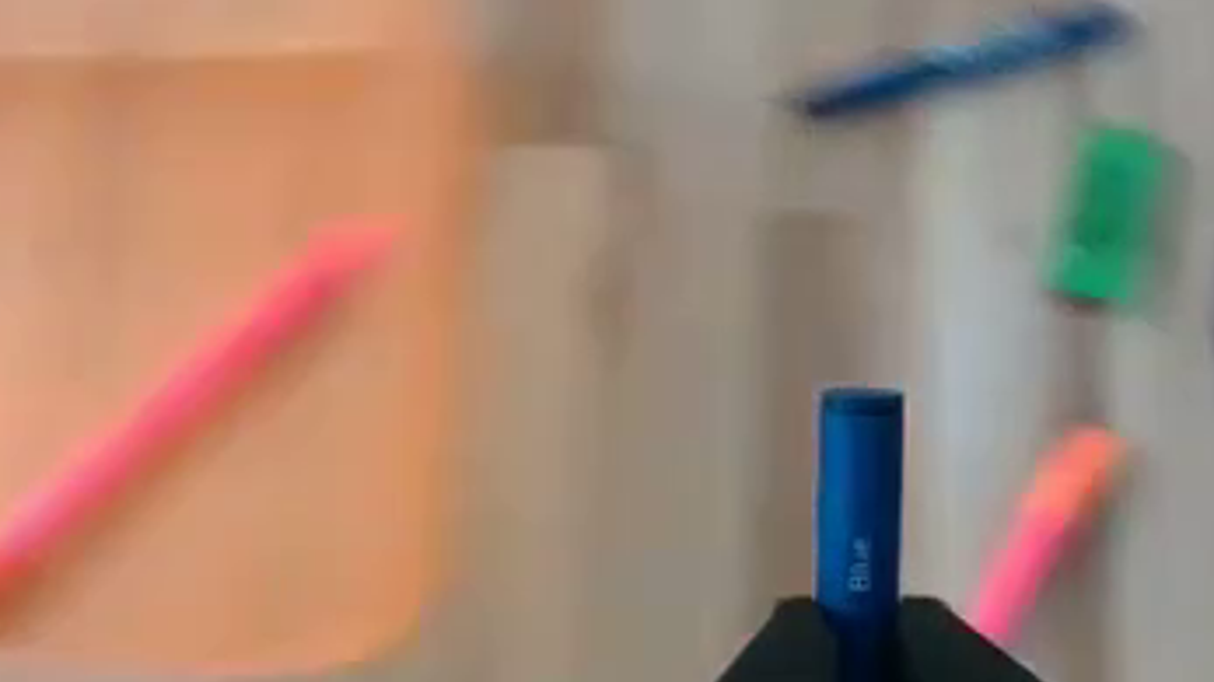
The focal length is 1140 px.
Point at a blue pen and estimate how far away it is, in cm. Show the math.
Location: (1072, 29)
Opposite edges: (802, 109), (1124, 14)
Span in pixels = sqrt((1124 - 802)**2 + (109 - 14)**2) = 336 px
Actual span ~ 9.1 cm
Distance from the camera = focal length * actual span / span in pixels = 1140 * 9.1 / 336 = 30.9 cm
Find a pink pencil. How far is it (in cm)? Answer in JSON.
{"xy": [75, 491], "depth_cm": 29.4}
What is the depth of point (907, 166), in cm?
30.1
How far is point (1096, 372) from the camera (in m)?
0.283
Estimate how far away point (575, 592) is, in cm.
28.2
